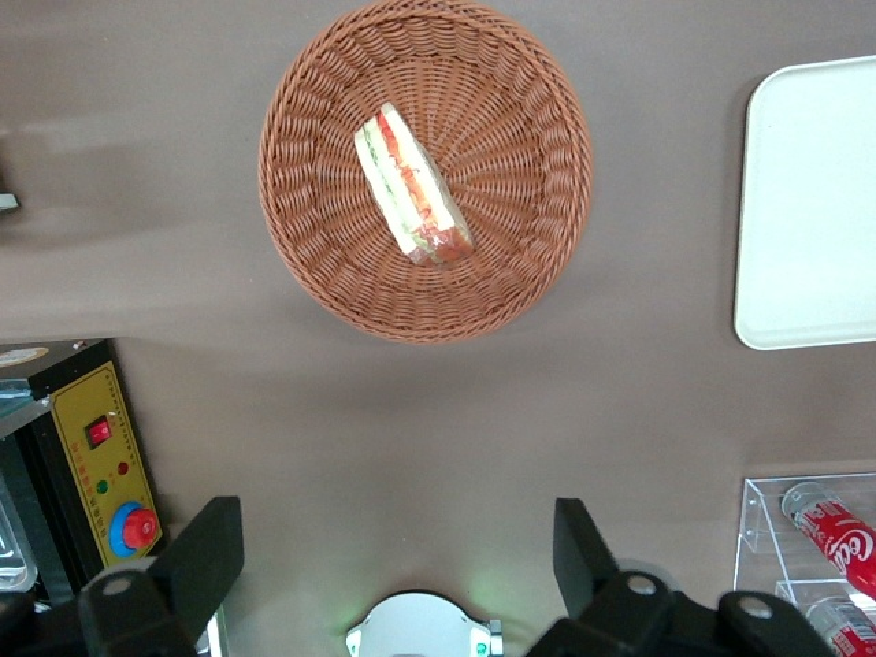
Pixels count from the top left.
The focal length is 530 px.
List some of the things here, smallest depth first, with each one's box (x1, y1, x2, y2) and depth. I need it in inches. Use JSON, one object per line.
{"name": "wrapped sandwich", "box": [355, 103, 474, 264], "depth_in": 16.6}
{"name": "brown wicker basket", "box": [259, 0, 591, 344], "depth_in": 19.0}
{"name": "red soda bottle", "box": [782, 482, 876, 598], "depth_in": 20.3}
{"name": "black and yellow machine", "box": [0, 339, 163, 605], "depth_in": 20.4}
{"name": "white tray", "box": [735, 56, 876, 350], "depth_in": 20.6}
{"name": "clear acrylic rack", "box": [734, 474, 876, 620], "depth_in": 24.9}

